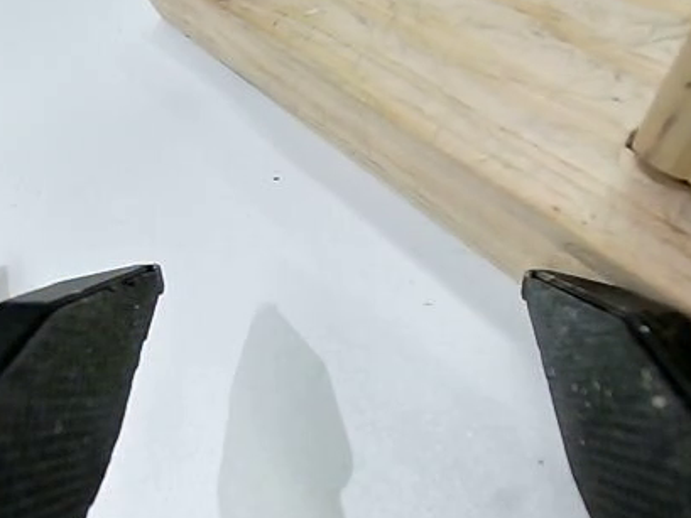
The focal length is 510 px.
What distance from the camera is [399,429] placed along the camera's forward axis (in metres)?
0.100

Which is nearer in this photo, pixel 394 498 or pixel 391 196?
pixel 394 498

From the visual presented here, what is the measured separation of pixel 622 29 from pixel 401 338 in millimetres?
75

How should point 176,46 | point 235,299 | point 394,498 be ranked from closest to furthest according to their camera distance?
point 394,498, point 235,299, point 176,46

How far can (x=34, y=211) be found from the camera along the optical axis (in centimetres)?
15.7

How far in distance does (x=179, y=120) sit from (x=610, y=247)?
131mm

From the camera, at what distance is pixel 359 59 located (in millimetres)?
114

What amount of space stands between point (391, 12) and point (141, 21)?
0.118 metres

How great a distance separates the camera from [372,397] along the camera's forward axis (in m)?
0.104

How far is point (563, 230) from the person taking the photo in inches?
3.30

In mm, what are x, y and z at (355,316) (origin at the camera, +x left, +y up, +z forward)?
(-2, -13, 113)

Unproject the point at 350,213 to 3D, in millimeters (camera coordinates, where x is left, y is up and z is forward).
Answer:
(-1, 11, 126)

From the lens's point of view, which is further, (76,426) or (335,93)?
(335,93)

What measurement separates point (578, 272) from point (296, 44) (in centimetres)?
8.4

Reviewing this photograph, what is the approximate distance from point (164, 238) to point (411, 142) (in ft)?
0.241

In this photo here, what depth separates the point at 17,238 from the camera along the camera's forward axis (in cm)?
15.3

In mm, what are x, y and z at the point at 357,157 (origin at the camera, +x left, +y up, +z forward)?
(-3, 26, 132)

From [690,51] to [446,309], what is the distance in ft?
0.200

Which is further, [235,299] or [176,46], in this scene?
[176,46]

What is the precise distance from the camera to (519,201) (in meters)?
0.088

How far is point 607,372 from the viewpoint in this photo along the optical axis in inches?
2.70

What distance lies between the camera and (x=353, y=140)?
12.6 cm

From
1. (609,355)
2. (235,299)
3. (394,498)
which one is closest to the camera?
(609,355)
